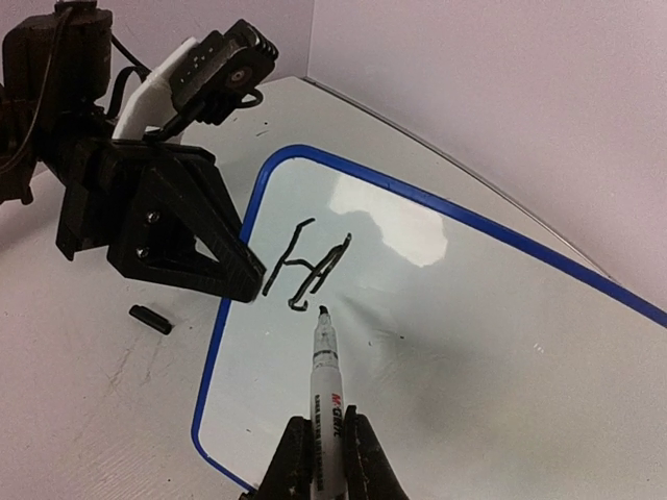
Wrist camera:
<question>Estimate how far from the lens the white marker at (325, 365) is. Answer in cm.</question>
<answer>11.2 cm</answer>
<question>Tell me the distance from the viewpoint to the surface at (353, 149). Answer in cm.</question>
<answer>51.3 cm</answer>
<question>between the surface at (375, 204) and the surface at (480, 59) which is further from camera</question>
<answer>the surface at (480, 59)</answer>
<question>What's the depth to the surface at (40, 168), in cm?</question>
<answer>40.4 cm</answer>
